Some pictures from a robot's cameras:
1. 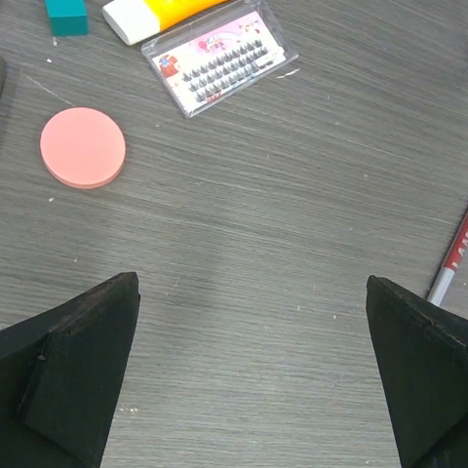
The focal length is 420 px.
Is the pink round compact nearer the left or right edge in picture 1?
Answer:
Left
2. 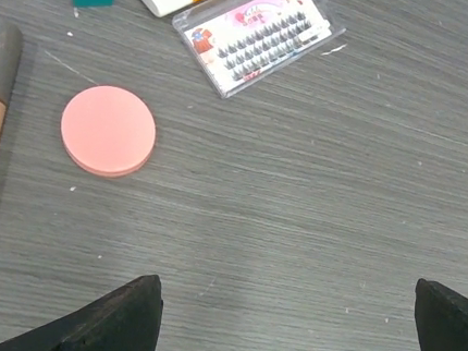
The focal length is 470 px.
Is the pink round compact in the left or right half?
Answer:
Left
